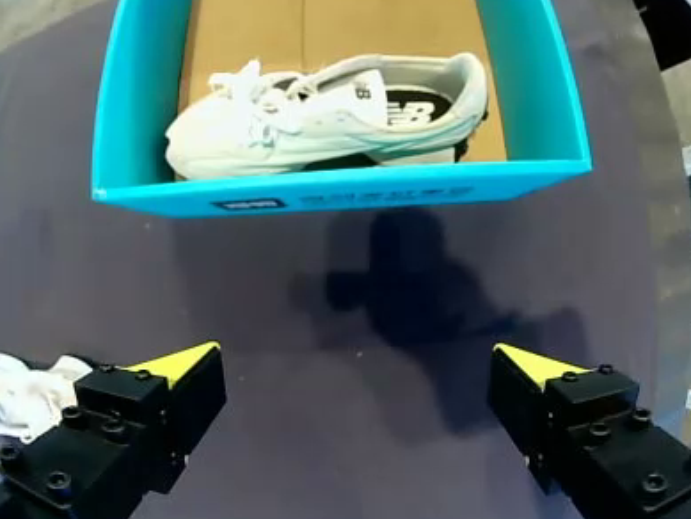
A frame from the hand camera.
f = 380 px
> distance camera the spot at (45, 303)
About 371 mm.
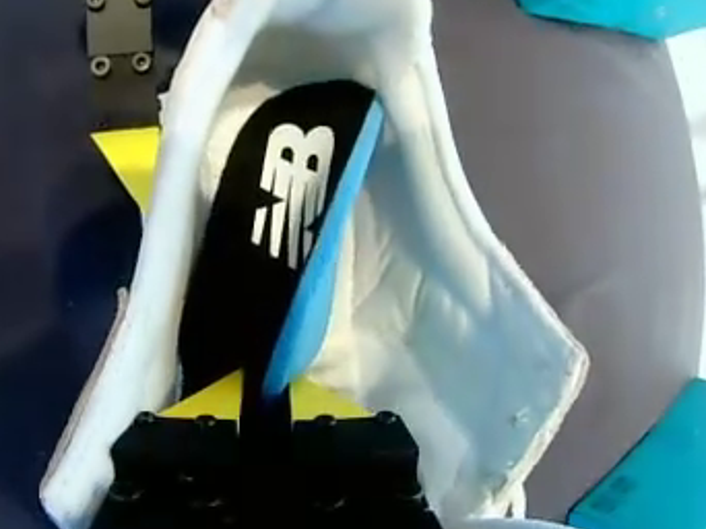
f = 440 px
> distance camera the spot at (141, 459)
About 71 mm.
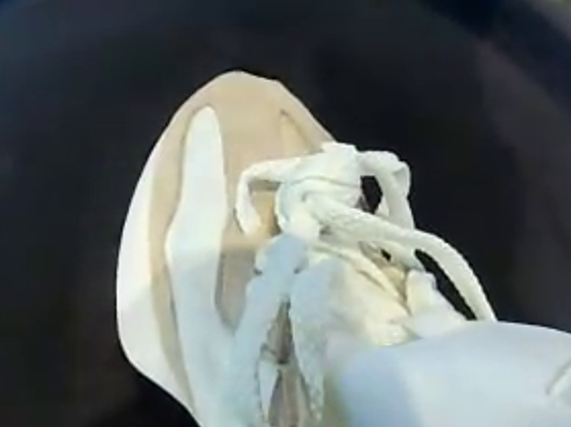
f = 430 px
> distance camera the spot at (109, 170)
About 243 mm.
